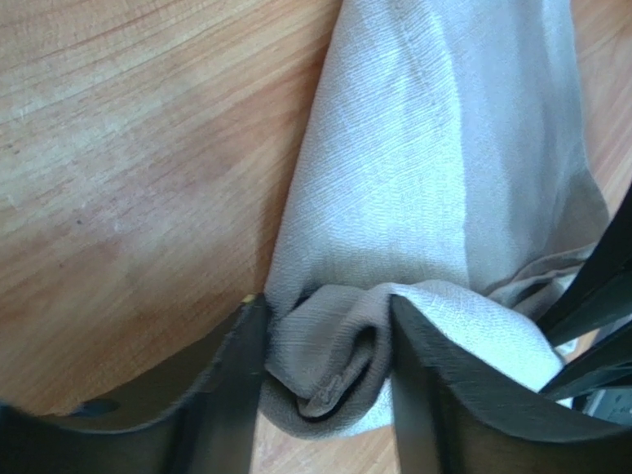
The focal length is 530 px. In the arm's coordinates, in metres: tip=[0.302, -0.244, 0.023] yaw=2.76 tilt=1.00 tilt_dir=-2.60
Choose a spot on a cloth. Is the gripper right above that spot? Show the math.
Cloth: at (446, 210)
Spot straight below the gripper: (326, 310)
Offset right in the picture: about 0.069 m
Offset up in the picture: about 0.023 m
Picture right, in the arm's axes = (cos(yaw), sin(yaw)) = (cos(2.76), sin(2.76)) = (-0.928, 0.372)
Picture up, in the arm's axes = (-sin(yaw), cos(yaw)) = (-0.372, -0.928)
Move = offset right * picture right + offset up * picture up = 0.069 * (-0.928, 0.372) + 0.023 * (-0.372, -0.928) = (-0.073, 0.004) m
New position = tip + move = (0.302, -0.244) + (-0.073, 0.004) = (0.229, -0.240) m
Length of the move = sqrt((-0.073)^2 + 0.004^2) = 0.073 m
Lined up (within 0.02 m)? 0.073 >= 0.02, so no
